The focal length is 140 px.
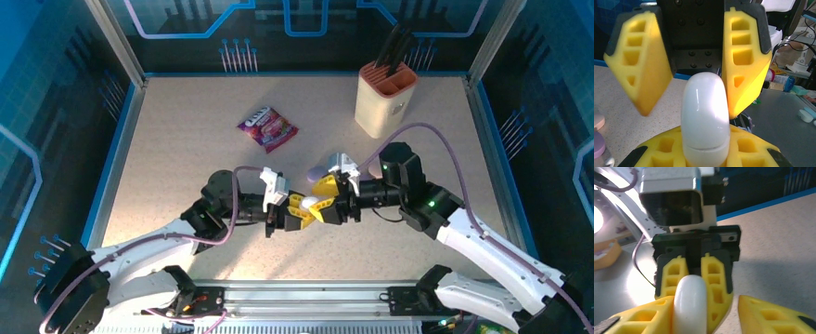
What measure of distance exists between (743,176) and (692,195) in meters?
0.65

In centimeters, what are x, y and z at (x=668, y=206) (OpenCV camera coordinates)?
(-2.6, -3.2, 9.5)

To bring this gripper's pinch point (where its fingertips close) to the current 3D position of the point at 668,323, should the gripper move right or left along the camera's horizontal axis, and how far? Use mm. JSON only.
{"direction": "left", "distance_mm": 22}

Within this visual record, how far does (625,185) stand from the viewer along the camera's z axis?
27.2 cm

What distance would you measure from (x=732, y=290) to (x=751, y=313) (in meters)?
0.04

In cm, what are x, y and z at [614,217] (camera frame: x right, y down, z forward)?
(-71.8, -26.7, 106.2)

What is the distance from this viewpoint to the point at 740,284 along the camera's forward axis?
400 mm

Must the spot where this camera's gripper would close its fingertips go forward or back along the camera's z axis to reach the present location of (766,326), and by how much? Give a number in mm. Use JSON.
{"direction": "back", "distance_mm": 37}

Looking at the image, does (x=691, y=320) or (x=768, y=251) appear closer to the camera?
(x=691, y=320)

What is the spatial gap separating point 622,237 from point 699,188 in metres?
0.85

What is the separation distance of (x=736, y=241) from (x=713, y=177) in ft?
0.24

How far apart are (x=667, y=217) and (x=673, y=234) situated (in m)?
0.04

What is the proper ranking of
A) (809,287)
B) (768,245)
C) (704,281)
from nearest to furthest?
(704,281), (809,287), (768,245)

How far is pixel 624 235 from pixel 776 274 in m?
0.80

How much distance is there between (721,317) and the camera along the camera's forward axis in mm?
97

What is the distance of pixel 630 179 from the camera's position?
258mm

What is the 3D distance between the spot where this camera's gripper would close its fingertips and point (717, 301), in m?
0.02

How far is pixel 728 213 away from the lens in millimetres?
742

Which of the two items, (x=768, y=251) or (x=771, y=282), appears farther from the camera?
(x=768, y=251)

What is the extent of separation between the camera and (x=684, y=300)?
78 millimetres

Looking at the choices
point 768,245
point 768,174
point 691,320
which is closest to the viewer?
point 691,320

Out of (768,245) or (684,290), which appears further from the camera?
(768,245)

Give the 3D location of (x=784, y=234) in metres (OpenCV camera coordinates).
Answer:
(0.291, -0.063, 0.496)

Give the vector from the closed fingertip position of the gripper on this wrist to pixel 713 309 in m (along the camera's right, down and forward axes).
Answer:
(0.004, 0.006, 0.004)

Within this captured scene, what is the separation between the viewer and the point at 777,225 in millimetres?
545

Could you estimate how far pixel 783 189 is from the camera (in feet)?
2.24

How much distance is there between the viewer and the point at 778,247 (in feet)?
1.51
